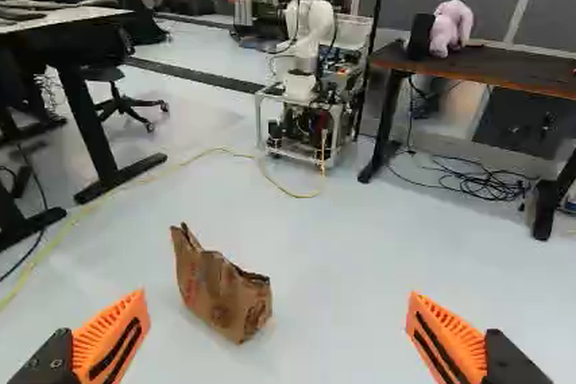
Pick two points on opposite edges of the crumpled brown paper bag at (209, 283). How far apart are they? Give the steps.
Real span ~ 36.1 cm
Edge pixels: (174, 260), (266, 320)
Apparent span = sqrt((266 - 174)**2 + (320 - 260)**2) = 110 px
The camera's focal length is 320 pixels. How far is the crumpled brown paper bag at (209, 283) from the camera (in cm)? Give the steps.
Depth = focal length * real span / apparent span = 320 * 36.1 / 110 = 105.0 cm
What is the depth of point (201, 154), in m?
2.077
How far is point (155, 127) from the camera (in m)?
2.381
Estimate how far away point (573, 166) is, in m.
1.403
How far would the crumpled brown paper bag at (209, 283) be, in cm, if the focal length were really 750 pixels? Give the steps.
Depth = focal length * real span / apparent span = 750 * 36.1 / 110 = 246.1 cm
